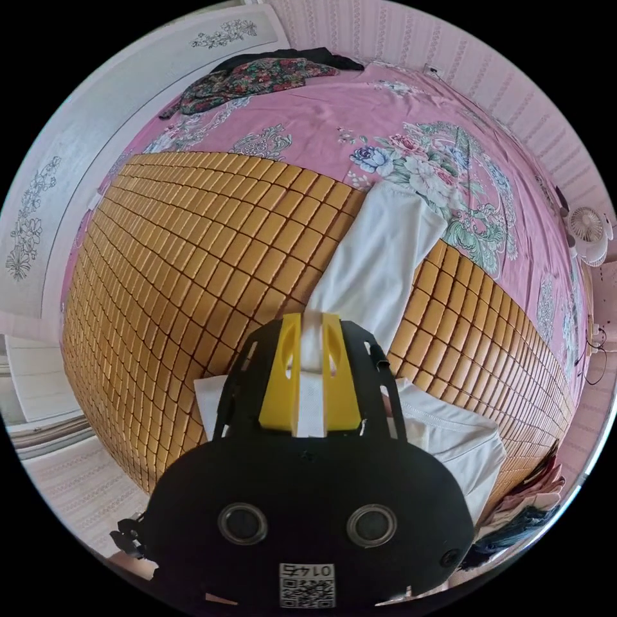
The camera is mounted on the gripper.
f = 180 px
Question: Point to a sleeve, then give the depth in cm.
Answer: (x=379, y=256), 17 cm

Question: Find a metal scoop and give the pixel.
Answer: I can't find the metal scoop in this picture.

Question: Depth of the spot at pixel (x=468, y=276) from the viewer?
Answer: The distance between the lens and the spot at pixel (x=468, y=276) is 16 cm.

Question: What's the camera's distance to the spot at pixel (x=172, y=337)?
Answer: In camera coordinates, the spot at pixel (x=172, y=337) has a depth of 19 cm.

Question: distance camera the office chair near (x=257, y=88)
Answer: I don't see the office chair anywhere in the frame.

